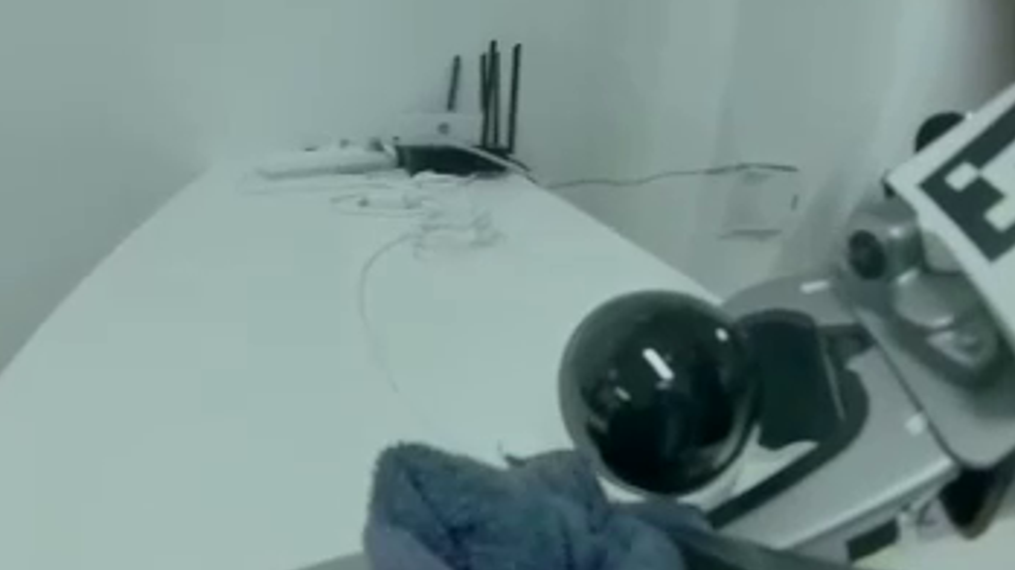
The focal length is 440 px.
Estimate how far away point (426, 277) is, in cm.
37.8
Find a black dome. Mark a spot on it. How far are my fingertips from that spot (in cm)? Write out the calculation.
Where the fingertips would meet: pixel (570, 518), depth ≈ 11.0 cm
Black dome: pixel (658, 391), depth ≈ 10.6 cm
Forward = object depth - fingertip depth = 10.6 - 11.0 = -0.4 cm
Right of the fingertips ≈ 2.1 cm
Down from the fingertips ≈ -3.5 cm
Straight-line distance = √(forward² + right² + down²) = √((-0.4)² + 2.1² + (-3.5)²) = 4.1 cm
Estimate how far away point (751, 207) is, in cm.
111.1
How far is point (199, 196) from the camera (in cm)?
57.0
